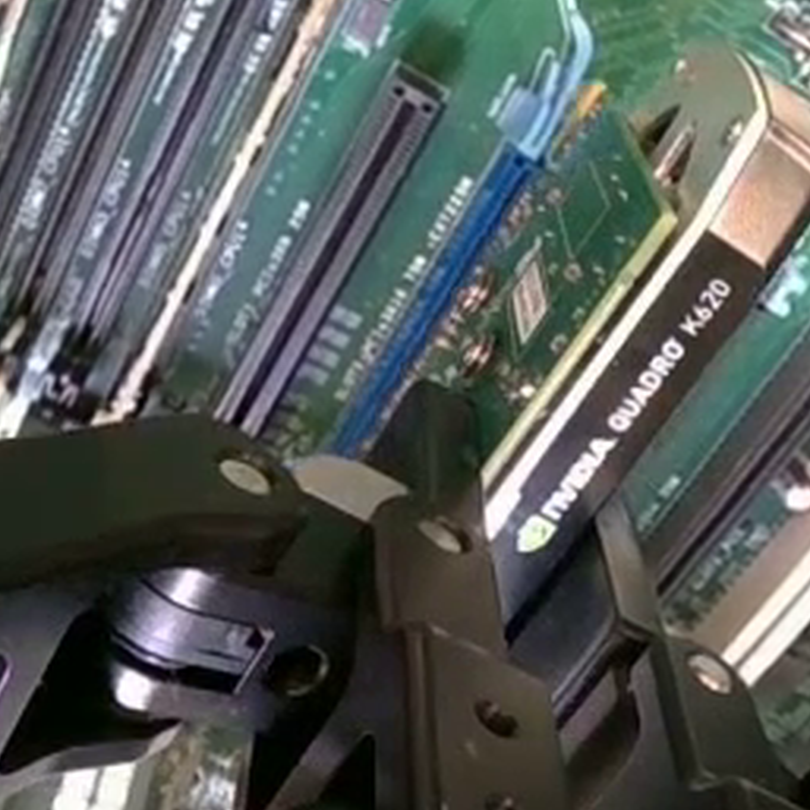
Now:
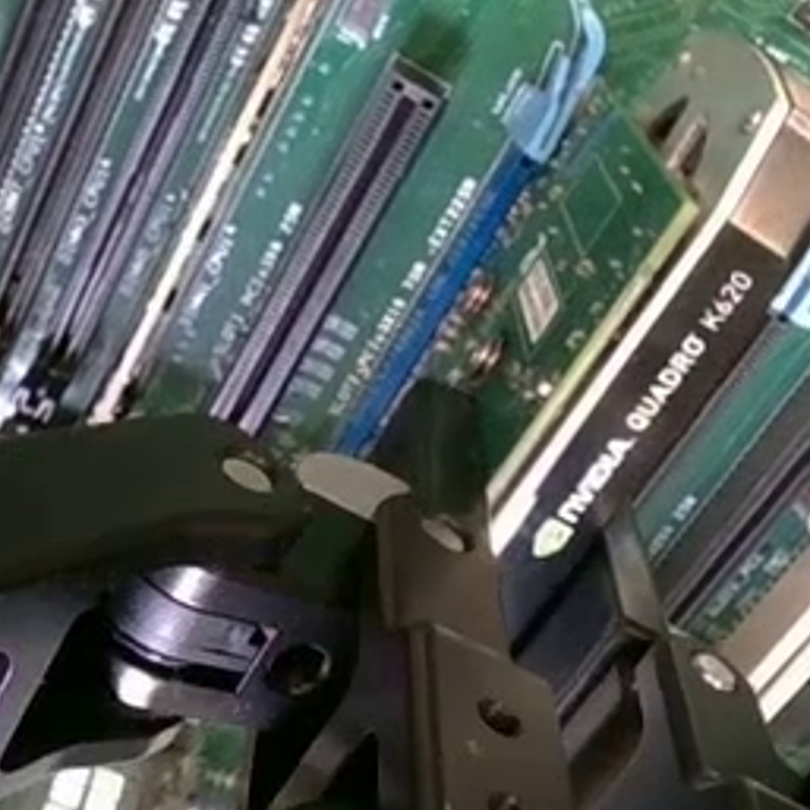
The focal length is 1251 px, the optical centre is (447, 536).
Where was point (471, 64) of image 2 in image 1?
[468, 71]
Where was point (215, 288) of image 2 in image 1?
[229, 280]
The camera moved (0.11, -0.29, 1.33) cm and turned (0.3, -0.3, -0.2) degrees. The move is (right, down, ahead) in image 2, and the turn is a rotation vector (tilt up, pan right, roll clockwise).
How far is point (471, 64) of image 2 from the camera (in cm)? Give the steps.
In image 1: (468, 71)
Lens distortion: small
With the camera's turn undone = (468, 71) rotated by (-0.3, 0.3, 0.2) degrees = (476, 78)
Parallax in y = 78 - 64 = 14 px
Pixels from centre = 78 - 536 = -458 px
Depth = (focal length × move down - pixels from centre × move ahead) / parallax = (1251 × (-0.29) - (-458) × 1.33) / 14 = (-362.79 - (-609.14)) / 14 = 246.35 / 14 = 17.6 cm
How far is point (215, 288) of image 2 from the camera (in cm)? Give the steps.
In image 1: (229, 280)
Lens distortion: small
With the camera's turn undone = (229, 280) rotated by (-0.3, 0.3, 0.2) degrees = (237, 286)
Parallax in x = 237 - 215 = 22 px
Pixels from centre = 237 - 447 = -210 px
Depth = (focal length × move right - pixels from centre × move ahead) / parallax = (1251 × 0.11 - (-210) × 1.33) / 22 = (137.61 - (-279.3)) / 22 = 416.91 / 22 = 19.0 cm
